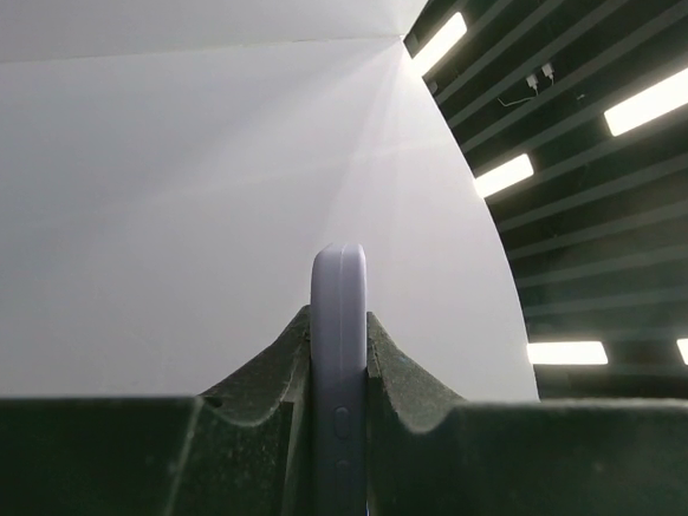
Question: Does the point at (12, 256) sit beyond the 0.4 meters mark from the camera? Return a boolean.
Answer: True

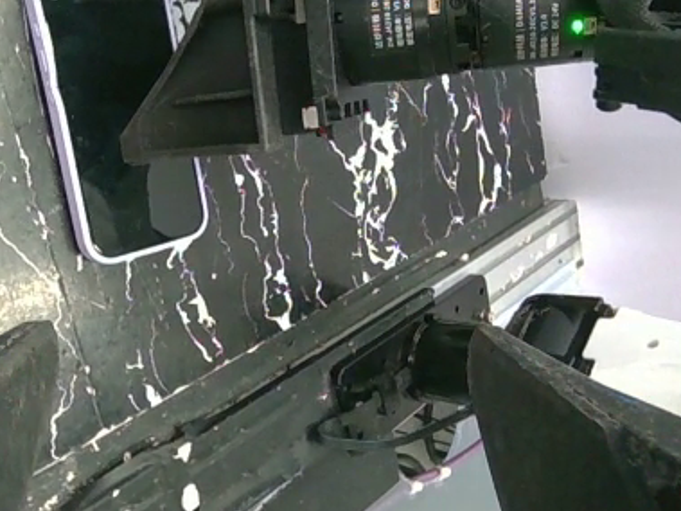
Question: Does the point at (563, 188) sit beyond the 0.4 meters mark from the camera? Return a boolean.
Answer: True

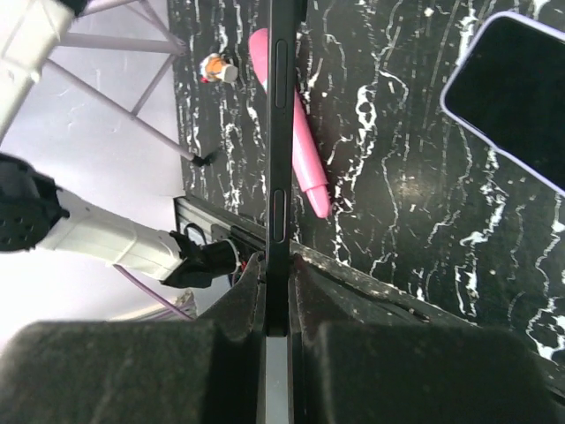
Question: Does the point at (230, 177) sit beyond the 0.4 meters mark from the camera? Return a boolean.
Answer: True

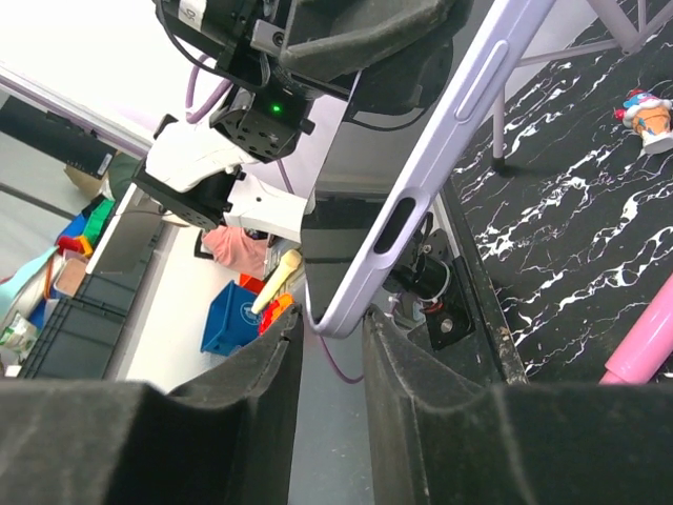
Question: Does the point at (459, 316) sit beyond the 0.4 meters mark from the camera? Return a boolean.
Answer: True

